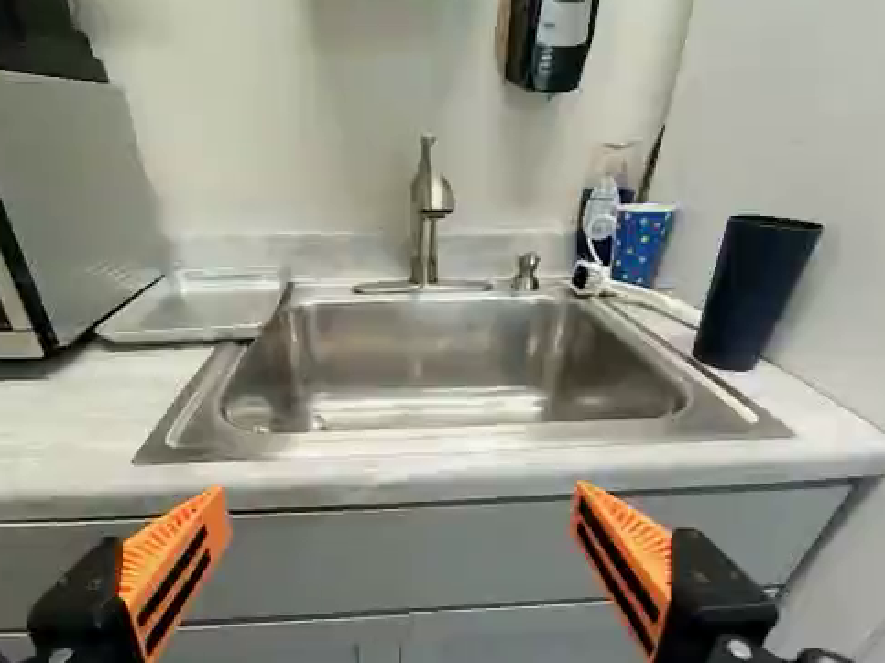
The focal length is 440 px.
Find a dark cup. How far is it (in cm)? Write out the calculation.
Location: (764, 253)
Endpoints: (734, 368), (776, 219)
Size in pixels = sqrt((776 - 734)^2 + (368 - 219)^2) = 155 px
Actual size ≈ 17.2 cm
Depth = focal length * actual size / size in pixels = 440 * 17.2 / 155 = 48.8 cm
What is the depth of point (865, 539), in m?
0.435
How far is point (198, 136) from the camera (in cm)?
76.5
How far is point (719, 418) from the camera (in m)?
0.452
